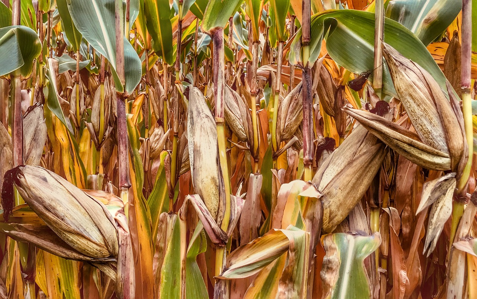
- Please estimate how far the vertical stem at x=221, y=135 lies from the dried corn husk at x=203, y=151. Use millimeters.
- 46mm
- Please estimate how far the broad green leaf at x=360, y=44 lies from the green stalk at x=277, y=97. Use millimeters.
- 260mm
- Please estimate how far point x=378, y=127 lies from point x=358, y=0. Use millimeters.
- 442mm
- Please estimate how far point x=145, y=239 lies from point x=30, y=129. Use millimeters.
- 323mm
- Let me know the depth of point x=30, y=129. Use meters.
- 0.772m
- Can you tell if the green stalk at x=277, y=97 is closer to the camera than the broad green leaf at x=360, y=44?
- nope
